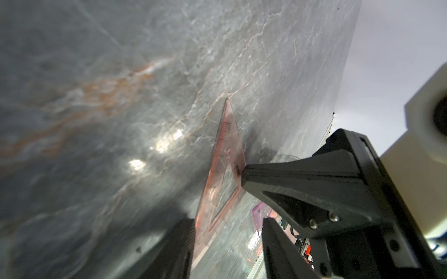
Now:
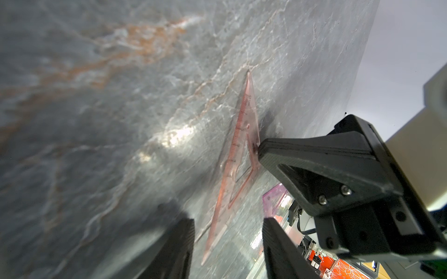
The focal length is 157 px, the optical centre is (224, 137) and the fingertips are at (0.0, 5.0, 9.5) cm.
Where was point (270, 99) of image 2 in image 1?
[253, 120]
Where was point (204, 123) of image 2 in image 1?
[181, 159]
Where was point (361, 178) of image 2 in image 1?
[346, 207]
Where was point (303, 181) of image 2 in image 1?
[293, 202]
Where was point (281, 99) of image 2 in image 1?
[264, 117]
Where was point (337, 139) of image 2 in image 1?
[322, 161]
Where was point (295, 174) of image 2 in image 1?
[282, 197]
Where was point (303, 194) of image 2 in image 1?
[293, 217]
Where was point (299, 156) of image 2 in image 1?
[279, 183]
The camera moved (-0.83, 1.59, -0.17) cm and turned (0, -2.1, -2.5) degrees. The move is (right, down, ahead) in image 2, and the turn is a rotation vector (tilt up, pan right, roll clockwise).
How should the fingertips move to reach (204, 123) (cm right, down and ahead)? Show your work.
In image 1: (181, 159)
Lens distortion: small
With the camera's turn undone = (181, 159) rotated by (0, 2.1, 2.5) degrees = (186, 157)
Shift in y = 157 - 123 = 34 px
Pixels from centre = 157 - 137 = 20 px
Depth = (focal length * move down - pixels from centre * move ahead) / shift = (157 * 1.59 - 20 * (-0.17)) / 34 = (249.63 - (-3.4)) / 34 = 253.03 / 34 = 7.4 cm
Right of the camera = (x - centre x) * depth / focal length = (204 - 224) * 7.4 / 157 = -0.9 cm
Down from the camera = (y - centre y) * depth / focal length = (123 - 137) * 7.4 / 157 = -0.7 cm
From the fingertips = (right, down, depth) - fingertips = (-0.9, -0.7, 7.4) - (0.0, 5.0, 9.5) = (-0.9, -5.7, -2.1) cm
Between the fingers? no
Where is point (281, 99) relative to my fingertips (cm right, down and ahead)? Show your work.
In image 1: (264, 117)
Lens distortion: small, but non-square pixels can throw off triangulation
Depth ≈ 13.6 cm
Right of the camera ≈ 4.9 cm
Down from the camera ≈ -3.1 cm
From the fingertips = (right, down, depth) - fingertips = (4.9, -3.1, 13.6) - (0.0, 5.0, 9.5) = (4.9, -8.1, 4.1) cm
Between the fingers? no
